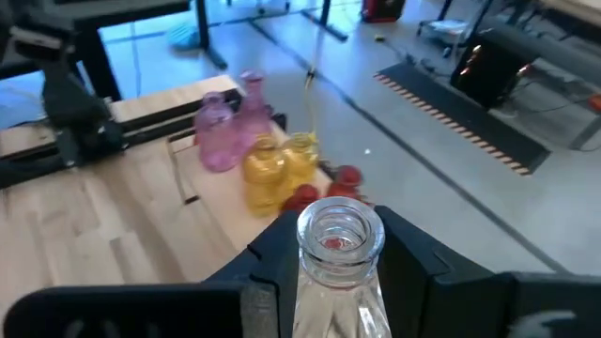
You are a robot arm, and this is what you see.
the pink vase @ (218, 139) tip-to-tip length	4.9 inches
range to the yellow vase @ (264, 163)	15.6 inches
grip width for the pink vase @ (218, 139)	2.4 inches
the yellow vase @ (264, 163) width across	2.1 inches
